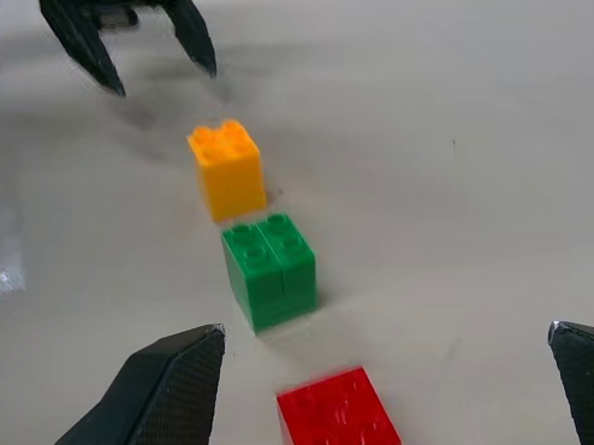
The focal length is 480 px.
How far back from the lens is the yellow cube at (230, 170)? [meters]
Looks like 0.233 meters.
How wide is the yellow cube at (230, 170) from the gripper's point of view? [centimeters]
I'd estimate 3.1 centimeters.
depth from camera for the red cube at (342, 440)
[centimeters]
About 14.1 centimeters.
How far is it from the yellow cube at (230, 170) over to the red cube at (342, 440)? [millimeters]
Approximately 149 millimeters.
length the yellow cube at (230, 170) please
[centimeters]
That's around 4.5 centimeters.
